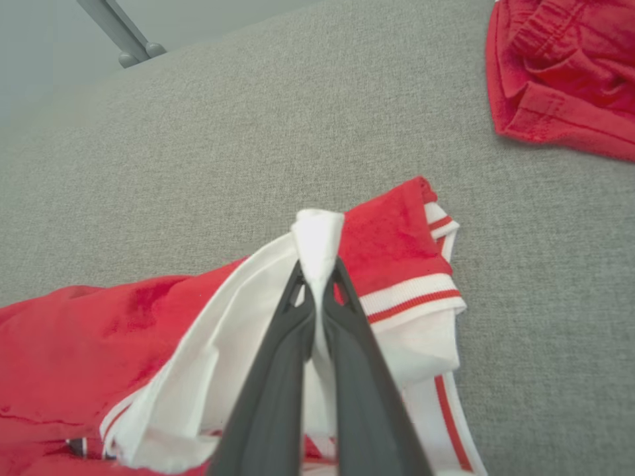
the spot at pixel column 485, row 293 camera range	13.9 cm
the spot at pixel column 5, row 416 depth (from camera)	18.6 cm
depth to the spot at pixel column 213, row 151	22.2 cm
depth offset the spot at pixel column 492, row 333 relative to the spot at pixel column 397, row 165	-4.1 cm
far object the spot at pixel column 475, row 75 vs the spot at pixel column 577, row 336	the spot at pixel column 475, row 75
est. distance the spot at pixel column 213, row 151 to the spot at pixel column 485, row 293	18.3 cm
